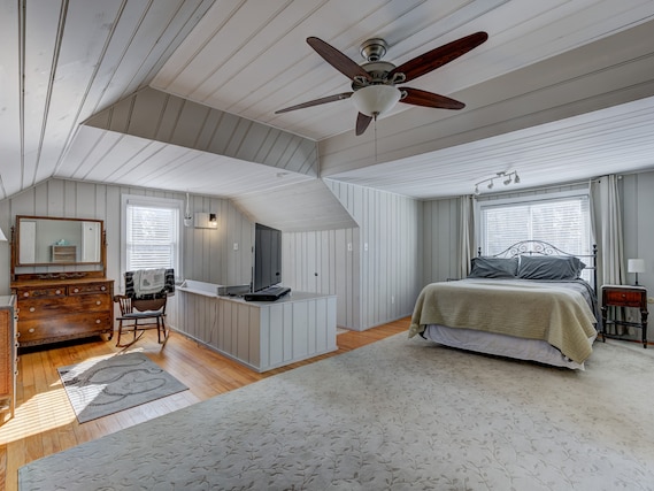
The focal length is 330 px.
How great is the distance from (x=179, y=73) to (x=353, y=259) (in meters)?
3.51

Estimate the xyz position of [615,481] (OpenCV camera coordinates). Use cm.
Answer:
(155, 127, 182)

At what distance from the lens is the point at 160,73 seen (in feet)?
7.72

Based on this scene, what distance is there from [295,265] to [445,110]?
389cm

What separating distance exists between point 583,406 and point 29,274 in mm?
6177

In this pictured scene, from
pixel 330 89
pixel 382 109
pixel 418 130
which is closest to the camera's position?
pixel 382 109

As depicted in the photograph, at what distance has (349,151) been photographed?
149 inches

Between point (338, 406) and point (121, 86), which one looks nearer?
point (121, 86)

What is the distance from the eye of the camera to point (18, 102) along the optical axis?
1.52m

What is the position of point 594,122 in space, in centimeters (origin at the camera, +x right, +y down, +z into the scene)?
(207, -95, 261)

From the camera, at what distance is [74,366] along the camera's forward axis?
11.5 feet

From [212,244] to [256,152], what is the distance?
3.01 m

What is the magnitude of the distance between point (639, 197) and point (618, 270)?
3.34ft

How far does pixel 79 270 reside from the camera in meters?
4.63

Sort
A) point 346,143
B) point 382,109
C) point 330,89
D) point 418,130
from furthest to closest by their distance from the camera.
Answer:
1. point 346,143
2. point 418,130
3. point 330,89
4. point 382,109

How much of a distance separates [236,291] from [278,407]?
1650 mm

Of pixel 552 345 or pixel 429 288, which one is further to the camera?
pixel 429 288

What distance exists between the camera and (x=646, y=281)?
178 inches

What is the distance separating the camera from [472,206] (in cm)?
600

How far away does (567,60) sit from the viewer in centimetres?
230

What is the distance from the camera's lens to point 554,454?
80.3 inches

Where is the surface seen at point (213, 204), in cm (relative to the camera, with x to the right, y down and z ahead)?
(-206, -75, 597)
